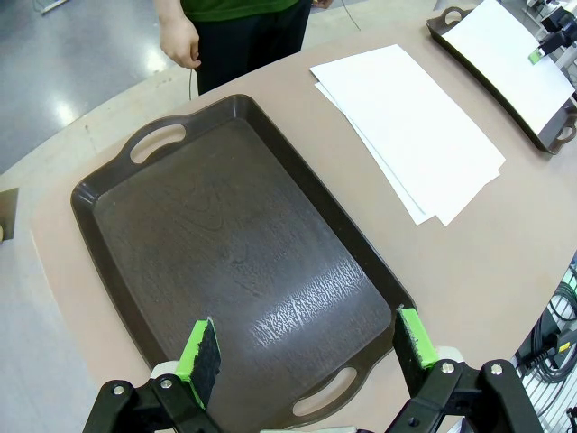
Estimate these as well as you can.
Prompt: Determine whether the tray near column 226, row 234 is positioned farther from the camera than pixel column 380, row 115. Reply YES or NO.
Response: NO

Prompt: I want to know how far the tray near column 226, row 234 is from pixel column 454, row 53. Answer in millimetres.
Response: 574mm

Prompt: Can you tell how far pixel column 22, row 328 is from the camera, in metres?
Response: 1.053m

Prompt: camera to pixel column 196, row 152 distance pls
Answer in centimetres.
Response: 42.3cm

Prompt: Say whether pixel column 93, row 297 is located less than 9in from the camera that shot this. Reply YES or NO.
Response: NO

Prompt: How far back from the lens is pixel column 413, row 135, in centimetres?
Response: 47.5cm

